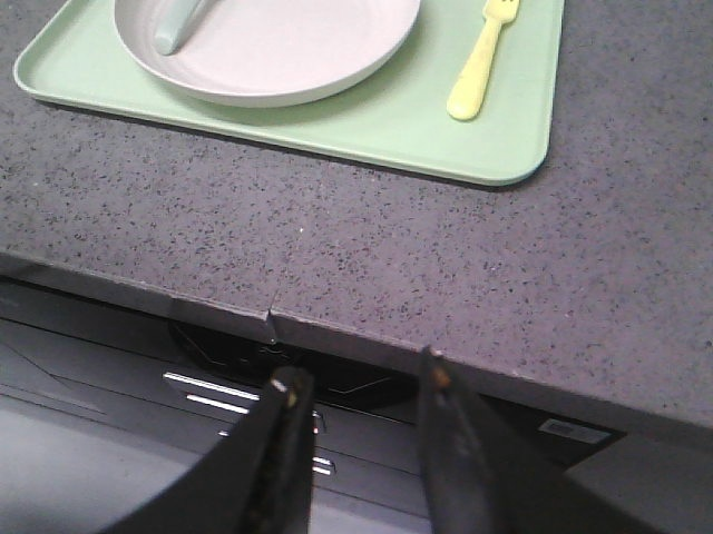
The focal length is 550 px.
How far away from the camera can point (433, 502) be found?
0.101m

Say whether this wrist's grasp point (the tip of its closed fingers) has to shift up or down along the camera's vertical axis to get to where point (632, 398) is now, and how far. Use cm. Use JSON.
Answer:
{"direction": "down", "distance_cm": 4.1}

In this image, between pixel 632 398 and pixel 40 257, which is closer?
pixel 632 398

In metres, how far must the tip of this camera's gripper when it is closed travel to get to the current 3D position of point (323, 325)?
0.185

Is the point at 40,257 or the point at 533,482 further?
the point at 40,257

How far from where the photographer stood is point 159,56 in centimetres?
40.1

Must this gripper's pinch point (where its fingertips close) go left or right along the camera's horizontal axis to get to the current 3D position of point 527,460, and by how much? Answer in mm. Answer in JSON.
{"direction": "right", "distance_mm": 21}

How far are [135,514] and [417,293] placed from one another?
25.2 centimetres

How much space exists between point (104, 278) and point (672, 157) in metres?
0.359

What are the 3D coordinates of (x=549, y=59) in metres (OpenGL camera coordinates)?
(0.142, 0.141, -0.399)

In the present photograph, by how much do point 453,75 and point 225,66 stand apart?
0.545ft

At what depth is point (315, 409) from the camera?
0.470 metres

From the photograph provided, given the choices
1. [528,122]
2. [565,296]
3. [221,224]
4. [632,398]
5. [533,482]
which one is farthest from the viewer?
[528,122]

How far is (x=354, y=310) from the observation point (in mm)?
305

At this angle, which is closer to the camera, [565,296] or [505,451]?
[505,451]

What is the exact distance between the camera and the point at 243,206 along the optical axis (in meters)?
0.343

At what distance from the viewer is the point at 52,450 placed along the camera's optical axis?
988 millimetres

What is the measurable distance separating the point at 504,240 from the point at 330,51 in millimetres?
197

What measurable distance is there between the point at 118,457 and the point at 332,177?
0.851 m

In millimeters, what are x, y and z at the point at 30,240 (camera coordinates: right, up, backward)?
(-193, 8, -331)

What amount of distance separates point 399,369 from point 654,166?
0.688 feet

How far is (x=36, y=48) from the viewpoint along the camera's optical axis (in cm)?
40.7

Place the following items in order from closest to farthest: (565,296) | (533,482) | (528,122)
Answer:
(533,482) → (565,296) → (528,122)

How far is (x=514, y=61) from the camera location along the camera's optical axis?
0.404m

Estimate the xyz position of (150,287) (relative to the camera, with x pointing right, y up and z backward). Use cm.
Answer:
(-11.5, -1.9, -31.3)

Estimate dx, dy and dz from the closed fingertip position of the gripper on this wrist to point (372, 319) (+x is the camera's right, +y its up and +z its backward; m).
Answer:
(0.008, -0.004, -0.185)

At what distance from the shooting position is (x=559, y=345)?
11.49 inches
